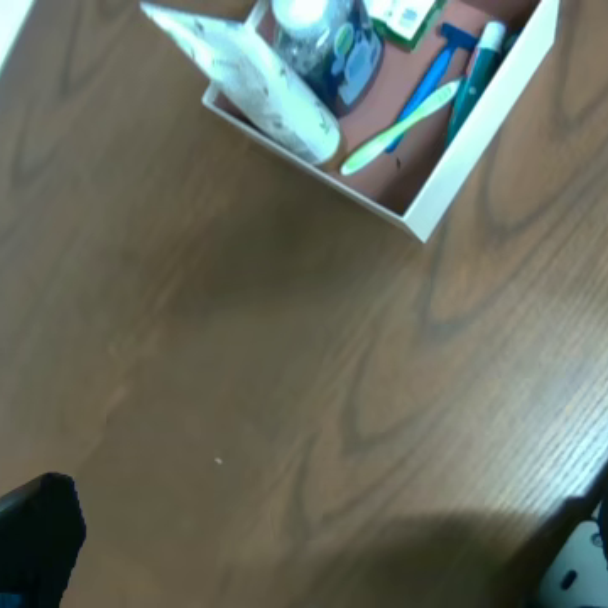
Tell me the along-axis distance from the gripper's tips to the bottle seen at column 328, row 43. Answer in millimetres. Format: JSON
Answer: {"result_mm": 357}
